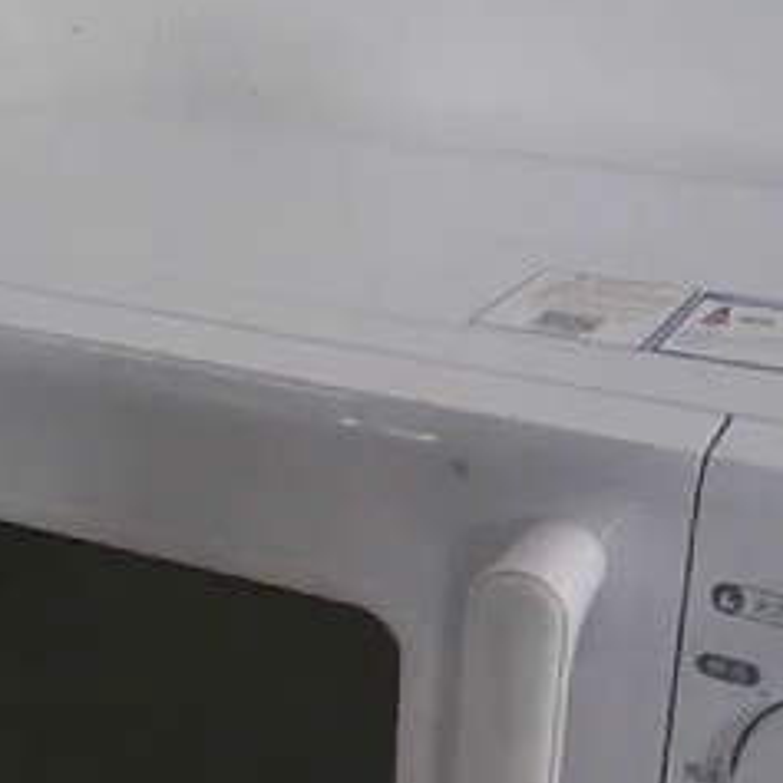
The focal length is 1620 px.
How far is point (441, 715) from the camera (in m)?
0.36
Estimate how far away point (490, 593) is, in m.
0.32
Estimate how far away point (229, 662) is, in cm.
39.0
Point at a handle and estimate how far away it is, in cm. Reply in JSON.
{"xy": [533, 711], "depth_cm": 32.7}
